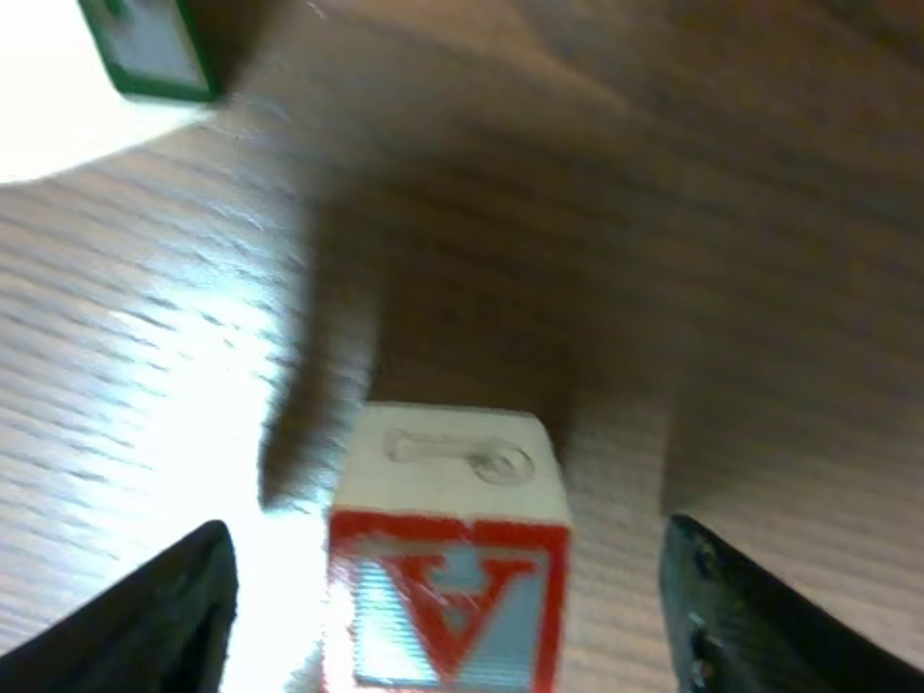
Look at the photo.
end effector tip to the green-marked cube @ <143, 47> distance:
79 mm
